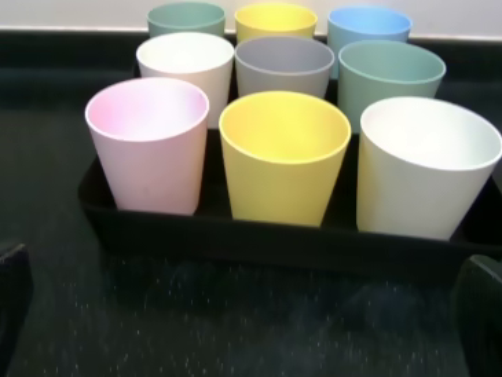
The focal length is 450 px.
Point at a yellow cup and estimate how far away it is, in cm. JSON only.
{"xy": [286, 131], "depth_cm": 32.4}
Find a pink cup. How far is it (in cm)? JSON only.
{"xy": [145, 112], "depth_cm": 34.0}
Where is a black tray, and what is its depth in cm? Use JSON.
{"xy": [136, 233], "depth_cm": 28.6}
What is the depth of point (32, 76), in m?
0.547
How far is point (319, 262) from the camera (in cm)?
28.8
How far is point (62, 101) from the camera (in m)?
0.493
